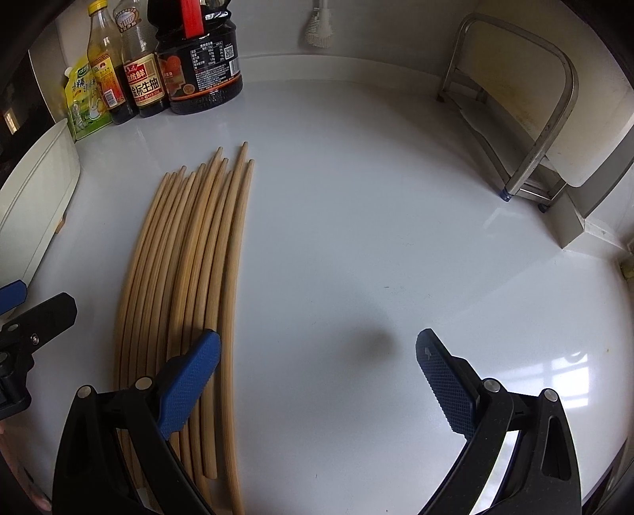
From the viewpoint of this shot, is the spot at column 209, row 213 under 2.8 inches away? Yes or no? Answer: No.
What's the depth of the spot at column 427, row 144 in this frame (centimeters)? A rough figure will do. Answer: About 21 centimeters.
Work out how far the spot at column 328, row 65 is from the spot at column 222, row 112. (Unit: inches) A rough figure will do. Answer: About 6 inches.
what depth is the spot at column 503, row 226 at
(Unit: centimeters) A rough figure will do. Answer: About 16 centimeters.
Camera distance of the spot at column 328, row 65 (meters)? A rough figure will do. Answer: About 0.25 meters.
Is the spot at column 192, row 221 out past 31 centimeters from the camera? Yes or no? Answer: No.
